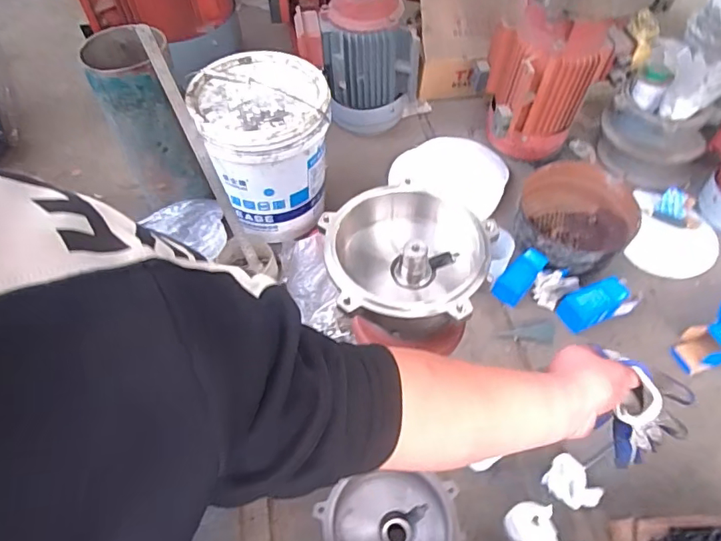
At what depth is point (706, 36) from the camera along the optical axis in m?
1.483

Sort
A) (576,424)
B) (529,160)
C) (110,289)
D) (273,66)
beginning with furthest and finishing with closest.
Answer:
1. (529,160)
2. (273,66)
3. (576,424)
4. (110,289)

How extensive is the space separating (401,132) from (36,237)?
1.265 metres

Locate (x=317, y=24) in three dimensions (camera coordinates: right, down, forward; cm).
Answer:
(-10.0, -56.5, 115.5)

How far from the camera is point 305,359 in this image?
31.7 centimetres

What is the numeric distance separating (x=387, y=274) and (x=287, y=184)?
44.7 centimetres

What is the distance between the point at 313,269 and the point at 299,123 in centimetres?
29.2

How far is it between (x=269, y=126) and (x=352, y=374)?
63.5cm

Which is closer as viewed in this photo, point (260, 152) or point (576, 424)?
point (576, 424)

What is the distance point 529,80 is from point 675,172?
0.488 meters

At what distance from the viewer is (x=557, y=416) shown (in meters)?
0.494

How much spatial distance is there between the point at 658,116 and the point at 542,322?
57.3 cm

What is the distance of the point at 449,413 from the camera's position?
43.7cm

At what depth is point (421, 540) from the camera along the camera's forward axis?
76.2 centimetres

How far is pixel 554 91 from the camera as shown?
1152 mm

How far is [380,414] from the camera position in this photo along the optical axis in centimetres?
41.3

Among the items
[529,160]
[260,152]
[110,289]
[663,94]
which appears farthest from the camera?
[529,160]

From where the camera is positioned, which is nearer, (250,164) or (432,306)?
(432,306)

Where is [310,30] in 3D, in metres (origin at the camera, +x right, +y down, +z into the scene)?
(-0.115, -0.550, 1.152)

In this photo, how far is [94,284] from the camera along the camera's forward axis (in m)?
0.193

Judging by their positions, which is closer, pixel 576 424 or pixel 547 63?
pixel 576 424

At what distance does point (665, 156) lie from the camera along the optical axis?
1.164 m

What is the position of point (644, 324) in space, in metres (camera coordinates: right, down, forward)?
(0.608, 0.115, 1.091)
